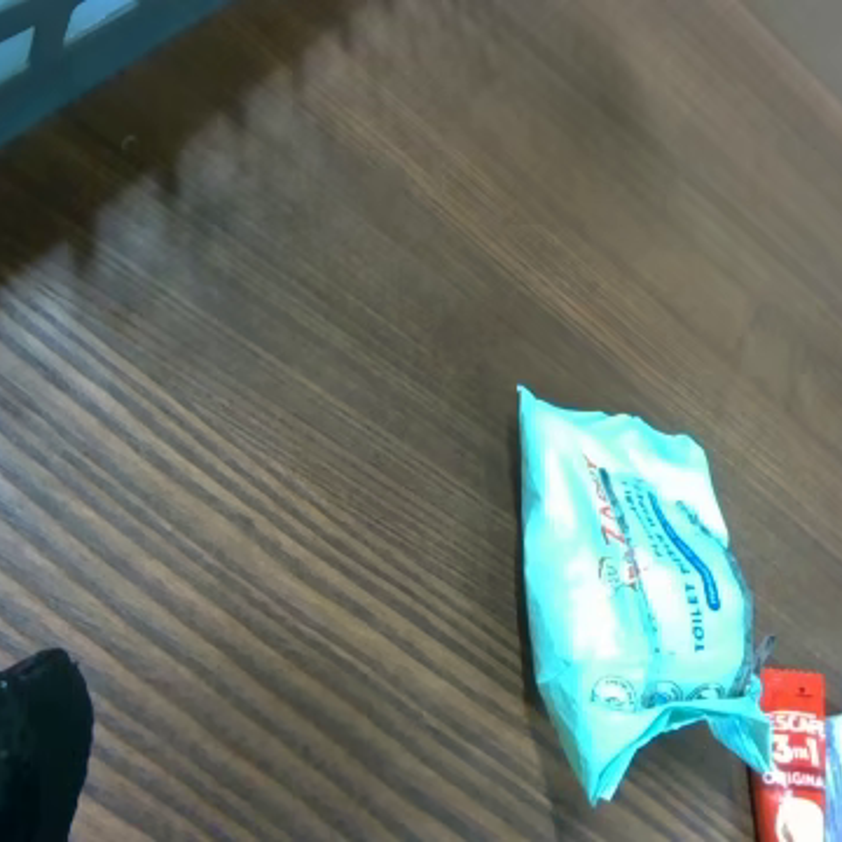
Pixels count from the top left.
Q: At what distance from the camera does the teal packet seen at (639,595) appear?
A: I'd estimate 20.9 cm.
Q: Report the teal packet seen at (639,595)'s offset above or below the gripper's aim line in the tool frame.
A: It's 6.2 cm down.
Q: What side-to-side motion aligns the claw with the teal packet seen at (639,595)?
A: Close to 3.4 cm right.
